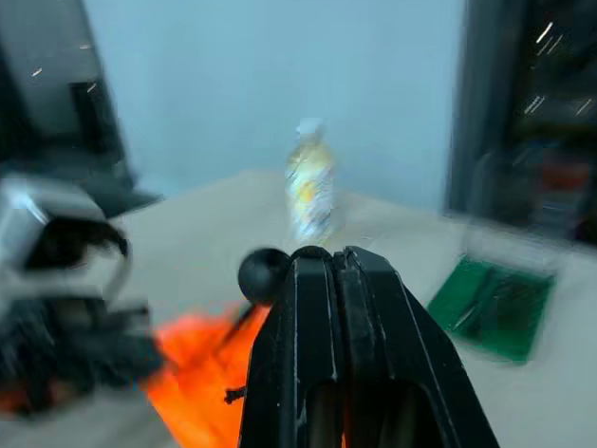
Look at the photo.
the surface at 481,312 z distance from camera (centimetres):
38.7
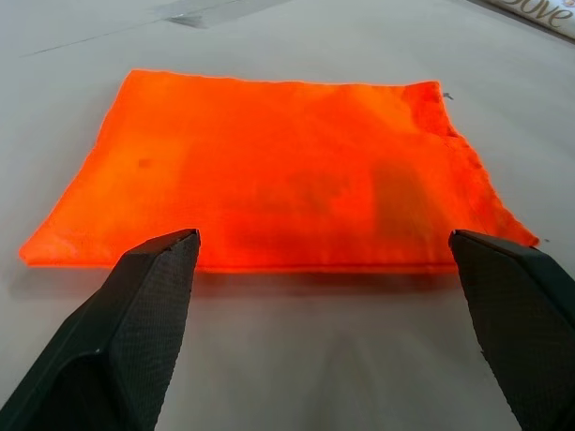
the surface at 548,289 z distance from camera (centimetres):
6.5
